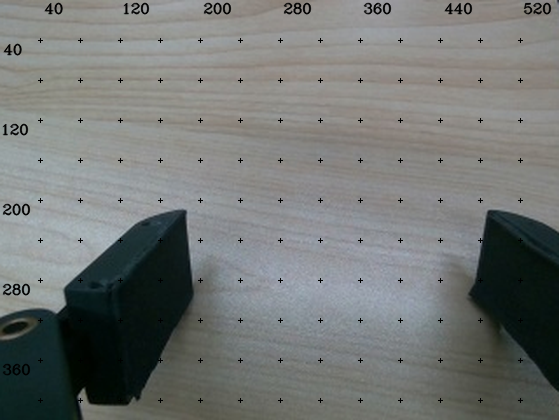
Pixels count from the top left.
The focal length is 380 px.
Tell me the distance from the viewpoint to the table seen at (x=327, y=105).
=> Approximately 14 centimetres.
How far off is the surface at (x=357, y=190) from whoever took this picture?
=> Approximately 12 centimetres.
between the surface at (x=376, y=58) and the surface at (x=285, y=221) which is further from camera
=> The surface at (x=376, y=58).
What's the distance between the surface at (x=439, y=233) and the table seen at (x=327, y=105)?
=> Approximately 6 centimetres.
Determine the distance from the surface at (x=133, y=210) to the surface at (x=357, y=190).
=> Approximately 7 centimetres.
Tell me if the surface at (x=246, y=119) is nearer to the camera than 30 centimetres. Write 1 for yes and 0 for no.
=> 1
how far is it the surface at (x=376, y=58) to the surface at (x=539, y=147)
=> Approximately 7 centimetres.
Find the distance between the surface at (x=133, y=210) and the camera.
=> Approximately 12 centimetres.
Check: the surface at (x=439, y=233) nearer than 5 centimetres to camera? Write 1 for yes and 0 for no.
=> 0
